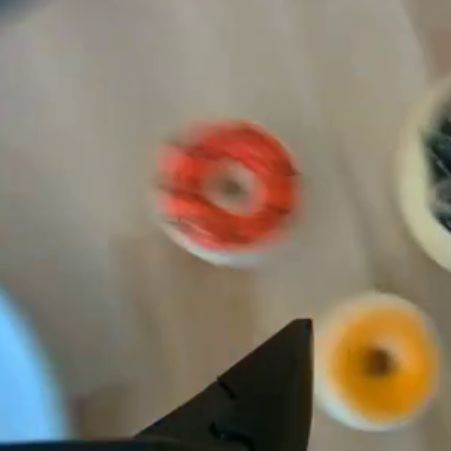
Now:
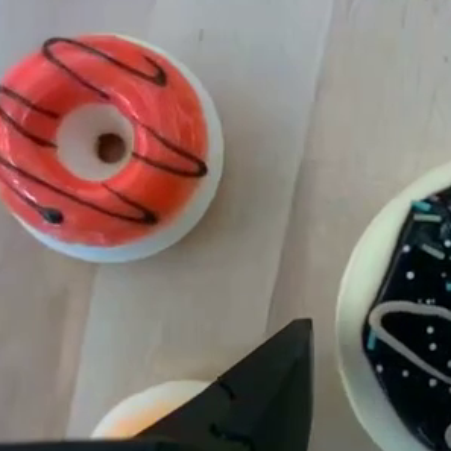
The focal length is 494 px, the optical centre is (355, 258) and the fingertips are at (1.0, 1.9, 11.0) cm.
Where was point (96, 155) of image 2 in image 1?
[227, 193]
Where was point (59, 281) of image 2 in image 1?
[232, 287]
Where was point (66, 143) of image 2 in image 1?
[209, 192]
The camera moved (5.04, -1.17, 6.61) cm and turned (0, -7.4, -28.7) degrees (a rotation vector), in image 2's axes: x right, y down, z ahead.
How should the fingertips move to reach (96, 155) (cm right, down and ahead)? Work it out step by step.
In image 1: (227, 193)
Lens distortion: small
Corrected for the turn = (227, 193) rotated by (0, 7.4, 28.7) degrees = (336, 157)
Disparity in x = 336 - 96 = 240 px
Pixels from centre = 336 - 355 = -19 px
Depth = (focal length * move right - pixels from centre * move ahead) / disparity = (494 * 5.04 - (-19) * 6.61) / 240 = (2489.76 - (-125.59)) / 240 = 2615.35 / 240 = 10.9 cm
Right of the camera = (x - centre x) * depth / focal length = (96 - 355) * 10.9 / 494 = -5.7 cm
Down from the camera = (y - centre y) * depth / focal length = (155 - 258) * 10.9 / 494 = -2.3 cm
Offset = (right, down, depth) - fingertips = (-5.7, -2.3, 10.9) - (1.0, 1.9, 11.0) = (-6.7, -4.2, -0.1) cm
Between the fingers? no
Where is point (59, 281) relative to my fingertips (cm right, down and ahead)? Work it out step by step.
In image 1: (232, 287)
Lens distortion: small
Corrected for the turn = (232, 287) rotated by (0, 7.4, 28.7) degrees = (297, 241)
Disparity in x = 297 - 59 = 238 px
Pixels from centre = 297 - 355 = -58 px
Depth = (focal length * move right - pixels from centre * move ahead) / disparity = (494 * 5.04 - (-58) * 6.61) / 238 = (2489.76 - (-383.38)) / 238 = 2873.14 / 238 = 12.1 cm
Right of the camera = (x - centre x) * depth / focal length = (59 - 355) * 12.1 / 494 = -7.3 cm
Down from the camera = (y - centre y) * depth / focal length = (281 - 258) * 12.1 / 494 = 0.6 cm
Offset = (right, down, depth) - fingertips = (-7.3, 0.6, 12.1) - (1.0, 1.9, 11.0) = (-8.3, -1.3, 1.1) cm
Between the fingers? no
